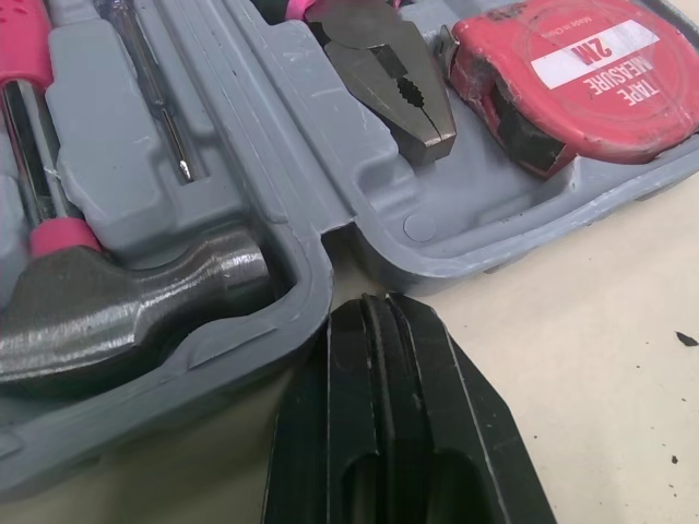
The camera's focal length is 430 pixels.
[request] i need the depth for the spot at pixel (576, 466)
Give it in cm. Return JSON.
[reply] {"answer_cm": 9.1}
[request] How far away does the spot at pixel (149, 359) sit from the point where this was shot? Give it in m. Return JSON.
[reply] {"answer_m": 0.076}
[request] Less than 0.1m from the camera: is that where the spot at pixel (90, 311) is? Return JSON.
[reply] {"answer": true}
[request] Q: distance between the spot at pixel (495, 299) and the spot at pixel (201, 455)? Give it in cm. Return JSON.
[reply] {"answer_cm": 7.4}
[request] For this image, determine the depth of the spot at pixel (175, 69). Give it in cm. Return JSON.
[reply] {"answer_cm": 10.5}
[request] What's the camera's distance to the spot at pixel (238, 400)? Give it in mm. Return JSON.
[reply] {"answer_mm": 87}
